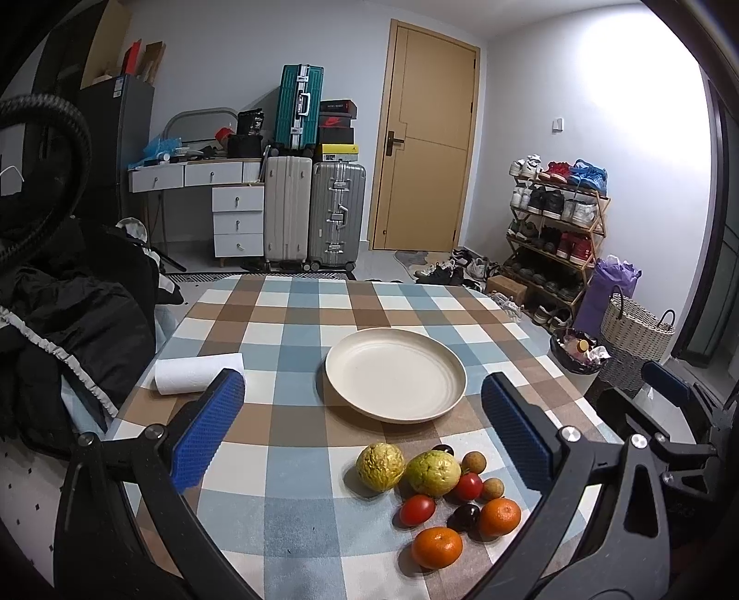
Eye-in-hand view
Quick one: depth of the spot at pixel (462, 153), in feet? No need to be exact. 8 feet.
Quick one: depth of the spot at pixel (288, 118), in feet? No need to be exact. 5 feet.
Quick one: depth of the spot at pixel (532, 96), in feet? No need to be exact. 5 feet.
Quick one: depth of the spot at pixel (283, 97), in feet? No need to be exact. 5 feet.
Quick one: depth of the spot at pixel (404, 149), in feet? No need to be exact. 7 feet.
Next, the distance between the spot at pixel (370, 448) and the spot at pixel (283, 97). Use feet. No need to be exact. 6 feet.
Depth ordering question: the spot at pixel (370, 448) in front of the spot at pixel (421, 510) relative to the camera? No.
